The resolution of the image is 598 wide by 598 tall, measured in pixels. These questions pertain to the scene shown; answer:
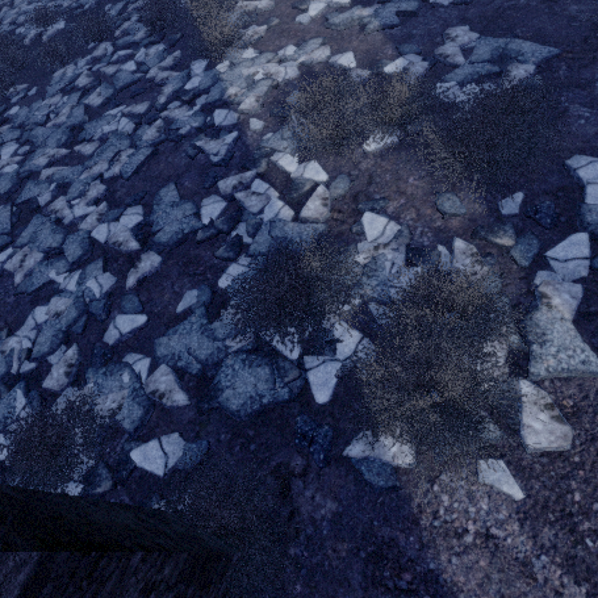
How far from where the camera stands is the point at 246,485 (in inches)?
117

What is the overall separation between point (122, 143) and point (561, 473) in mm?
6509

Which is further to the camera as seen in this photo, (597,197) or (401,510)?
(597,197)

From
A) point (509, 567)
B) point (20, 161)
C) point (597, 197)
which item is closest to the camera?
point (509, 567)

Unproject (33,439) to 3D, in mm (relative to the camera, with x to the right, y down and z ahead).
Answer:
(-2355, 1248, 3678)

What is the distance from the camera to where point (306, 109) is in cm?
534

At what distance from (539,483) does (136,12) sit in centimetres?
1085

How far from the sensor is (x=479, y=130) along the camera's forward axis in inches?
166

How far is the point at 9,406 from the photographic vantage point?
4.11 m

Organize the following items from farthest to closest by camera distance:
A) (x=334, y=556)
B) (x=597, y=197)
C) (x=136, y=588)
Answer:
1. (x=597, y=197)
2. (x=334, y=556)
3. (x=136, y=588)

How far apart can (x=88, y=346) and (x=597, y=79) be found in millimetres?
6109

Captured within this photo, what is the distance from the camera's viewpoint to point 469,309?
323cm

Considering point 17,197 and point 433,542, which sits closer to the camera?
point 433,542

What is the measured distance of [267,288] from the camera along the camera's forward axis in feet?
12.5

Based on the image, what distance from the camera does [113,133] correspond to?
6.49 meters

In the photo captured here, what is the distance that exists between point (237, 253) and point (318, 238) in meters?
0.88

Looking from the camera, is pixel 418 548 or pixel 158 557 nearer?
pixel 158 557

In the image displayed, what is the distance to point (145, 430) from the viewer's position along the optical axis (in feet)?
12.1

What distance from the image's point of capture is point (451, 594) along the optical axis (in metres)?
2.56

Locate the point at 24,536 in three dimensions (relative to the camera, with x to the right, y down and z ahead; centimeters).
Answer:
(-94, 81, 141)

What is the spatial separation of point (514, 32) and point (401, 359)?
485 centimetres

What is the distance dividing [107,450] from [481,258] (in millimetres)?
3696

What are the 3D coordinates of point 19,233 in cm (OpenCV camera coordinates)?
(-387, -90, 576)
